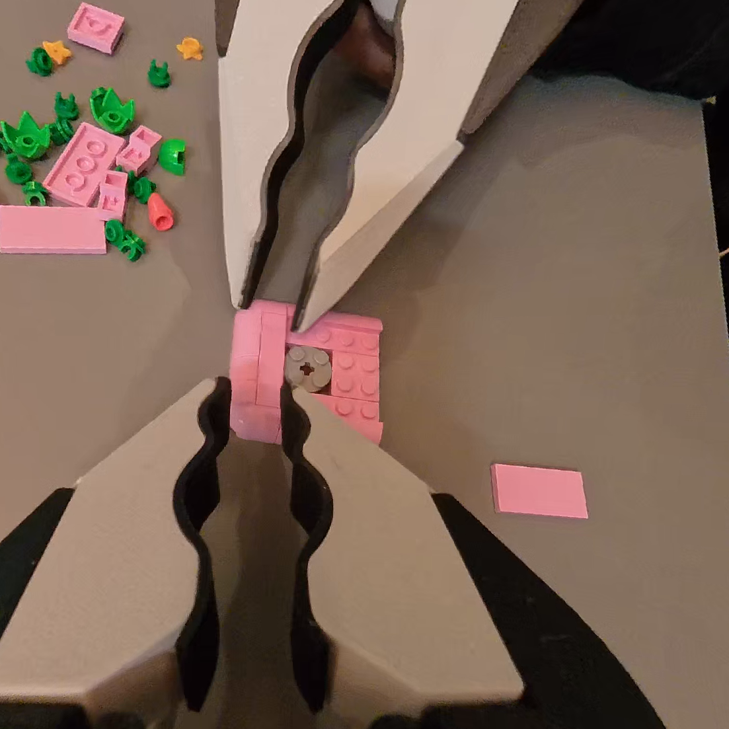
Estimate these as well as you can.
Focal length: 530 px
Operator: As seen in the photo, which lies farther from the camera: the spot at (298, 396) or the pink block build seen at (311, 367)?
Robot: The pink block build seen at (311, 367) is the more distant one.
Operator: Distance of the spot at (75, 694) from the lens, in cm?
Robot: 5.2 cm from the camera.
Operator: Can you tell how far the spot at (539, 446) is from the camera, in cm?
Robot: It's about 19.7 cm away.
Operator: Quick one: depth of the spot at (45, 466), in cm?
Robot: About 13.3 cm.
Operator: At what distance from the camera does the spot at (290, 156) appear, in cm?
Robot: 16.0 cm, roughly.
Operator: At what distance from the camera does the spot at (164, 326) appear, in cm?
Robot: It's roughly 16.5 cm from the lens.
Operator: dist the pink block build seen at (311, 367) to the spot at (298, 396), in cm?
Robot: It comes to 4.6 cm.
